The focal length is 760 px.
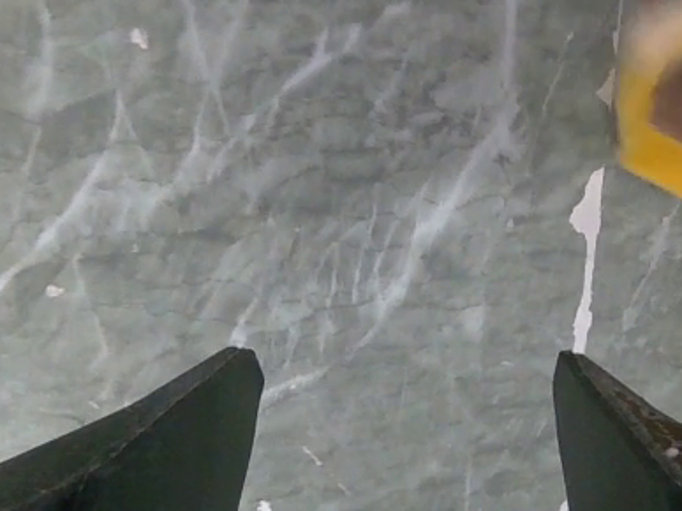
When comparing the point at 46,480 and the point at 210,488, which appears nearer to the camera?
the point at 46,480

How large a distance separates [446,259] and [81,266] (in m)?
0.101

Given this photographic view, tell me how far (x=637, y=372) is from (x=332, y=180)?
12.1 centimetres

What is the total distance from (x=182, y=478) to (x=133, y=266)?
0.113 m

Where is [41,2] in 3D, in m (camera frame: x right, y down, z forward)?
(-0.072, -0.062, 0.197)

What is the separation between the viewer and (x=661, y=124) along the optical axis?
22.0cm

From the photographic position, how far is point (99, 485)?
8.4 centimetres

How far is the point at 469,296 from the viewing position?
0.230 metres

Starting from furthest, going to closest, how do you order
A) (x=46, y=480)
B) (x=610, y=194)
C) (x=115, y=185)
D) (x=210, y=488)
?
(x=610, y=194), (x=115, y=185), (x=210, y=488), (x=46, y=480)

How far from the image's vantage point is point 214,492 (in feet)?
0.409

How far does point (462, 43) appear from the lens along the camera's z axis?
213 mm

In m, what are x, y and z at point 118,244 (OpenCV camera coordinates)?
(-0.058, -0.003, 0.212)

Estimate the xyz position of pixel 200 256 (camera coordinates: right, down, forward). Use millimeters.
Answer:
(-38, 0, 215)

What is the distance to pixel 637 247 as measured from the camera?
0.770ft

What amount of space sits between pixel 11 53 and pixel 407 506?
171 mm

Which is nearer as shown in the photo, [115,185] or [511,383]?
[115,185]

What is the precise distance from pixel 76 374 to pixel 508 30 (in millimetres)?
154

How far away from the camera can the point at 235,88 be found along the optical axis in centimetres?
20.7

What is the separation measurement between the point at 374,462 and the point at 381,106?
0.109m

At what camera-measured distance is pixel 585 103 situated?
22.2 cm

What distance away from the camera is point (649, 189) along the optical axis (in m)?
0.232

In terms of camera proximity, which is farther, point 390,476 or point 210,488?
point 390,476

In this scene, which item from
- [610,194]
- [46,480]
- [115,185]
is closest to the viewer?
[46,480]
